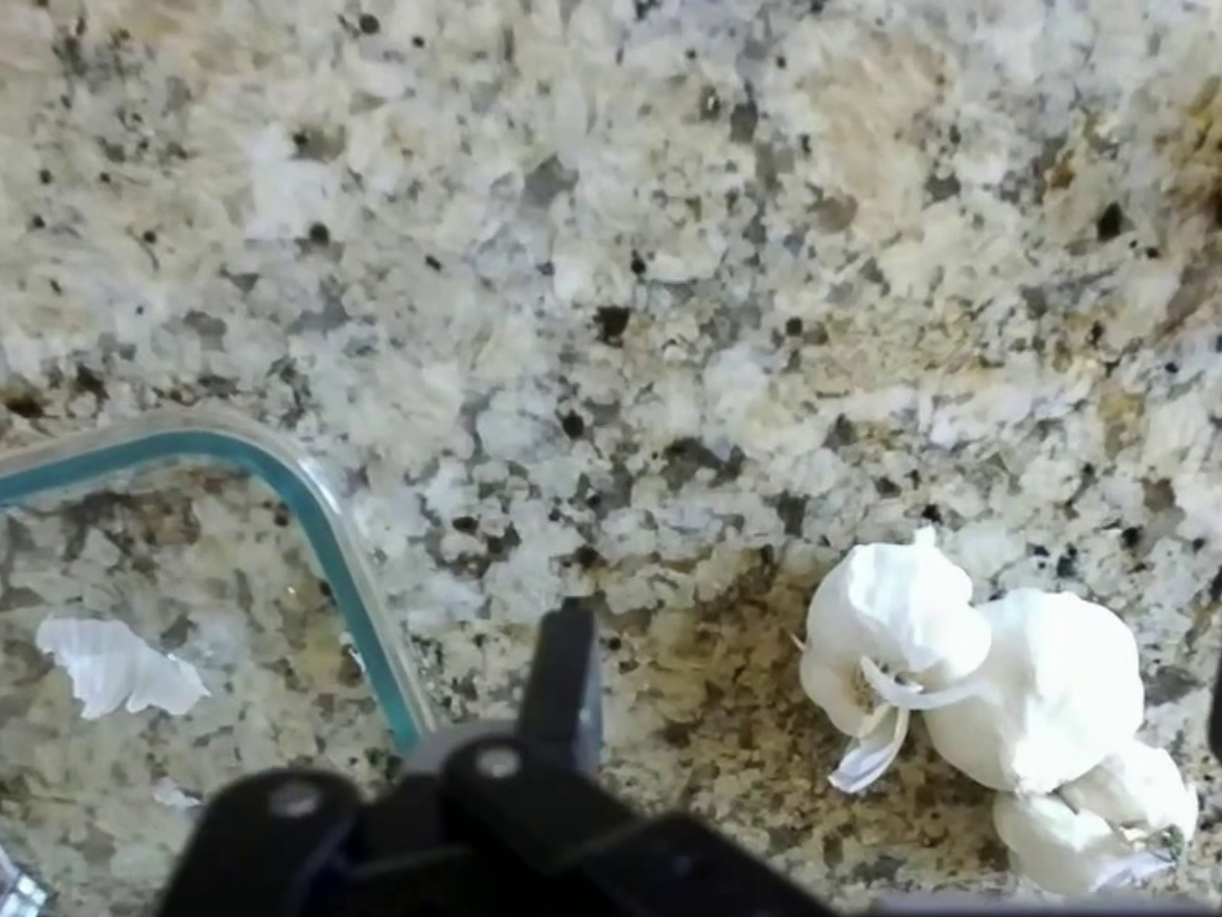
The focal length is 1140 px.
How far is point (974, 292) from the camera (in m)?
0.291
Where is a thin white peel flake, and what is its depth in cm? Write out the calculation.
Position in the image: (118, 669)
Edges: (123, 622), (123, 708)
Size in pixels = 708 − 622 = 86 px
Actual size ≈ 2.5 cm
Distance = focal length × actual size ÷ size in pixels = 1140 × 2.5 ÷ 86 = 33.1 cm
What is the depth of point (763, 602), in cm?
32.1
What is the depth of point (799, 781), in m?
0.346
